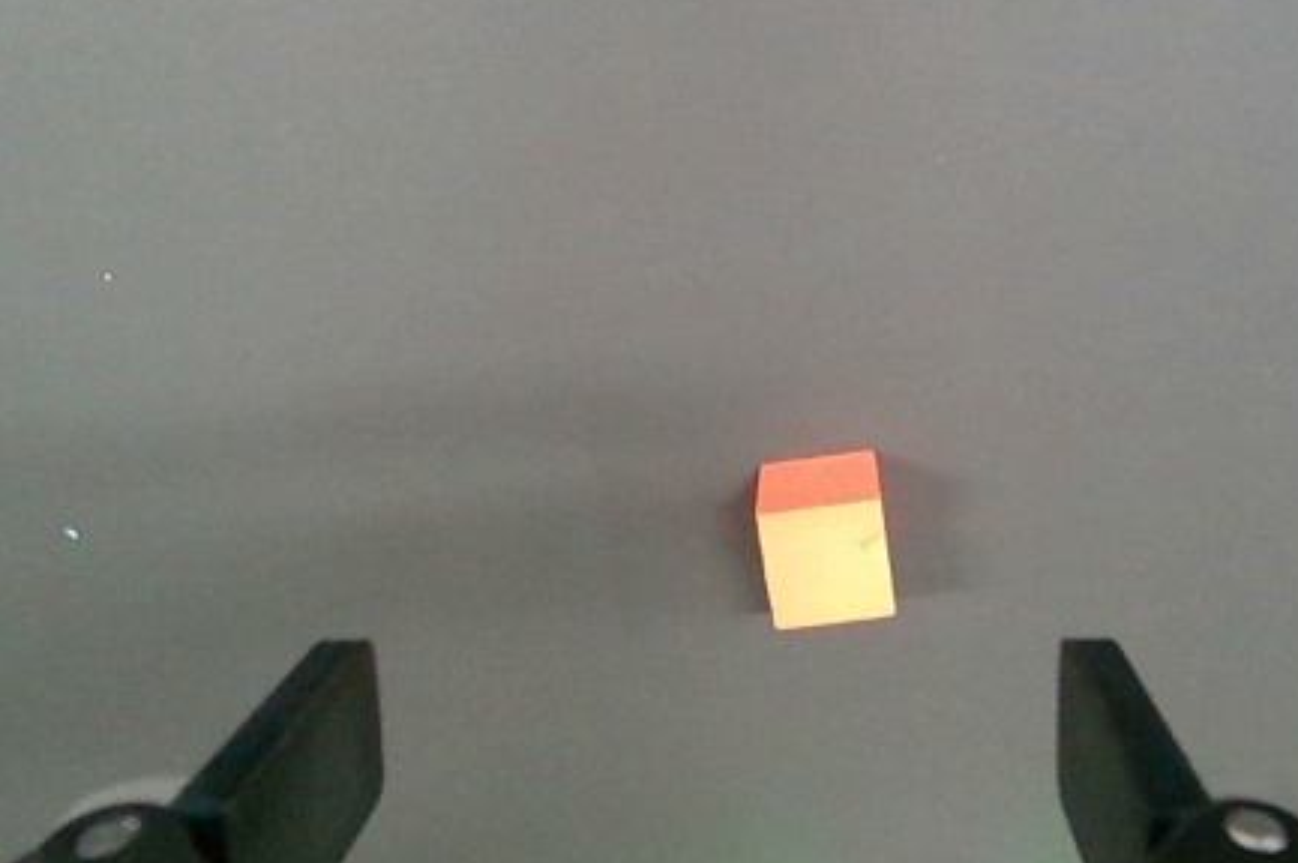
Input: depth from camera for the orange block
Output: Maybe 55.6 cm.
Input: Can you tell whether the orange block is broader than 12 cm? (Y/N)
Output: N
